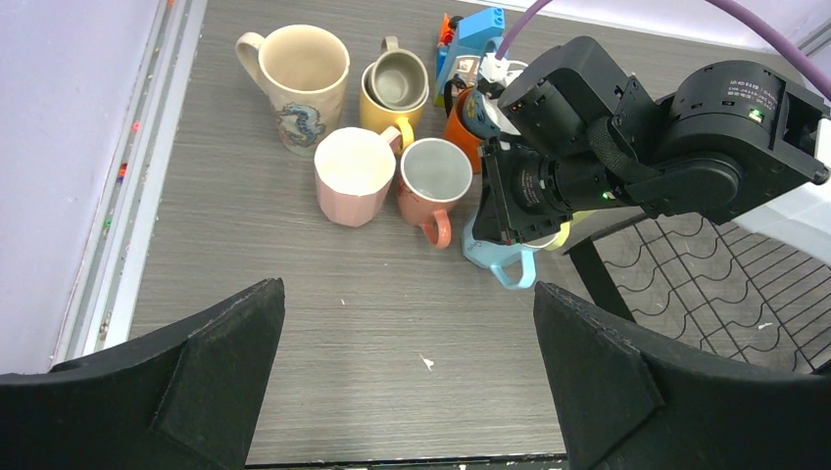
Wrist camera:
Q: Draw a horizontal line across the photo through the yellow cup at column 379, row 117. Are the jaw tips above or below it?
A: In the photo, the jaw tips are below the yellow cup at column 379, row 117.
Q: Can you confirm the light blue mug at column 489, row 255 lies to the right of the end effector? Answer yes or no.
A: Yes
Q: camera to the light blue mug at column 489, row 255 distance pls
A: The light blue mug at column 489, row 255 sits about 49.7cm away.
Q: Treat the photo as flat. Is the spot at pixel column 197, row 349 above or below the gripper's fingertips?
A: In the photo, the spot at pixel column 197, row 349 is below the gripper's fingertips.
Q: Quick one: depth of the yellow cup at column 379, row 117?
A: That's 49.5cm.
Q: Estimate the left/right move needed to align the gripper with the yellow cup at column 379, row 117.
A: Estimate: 3.9cm left.
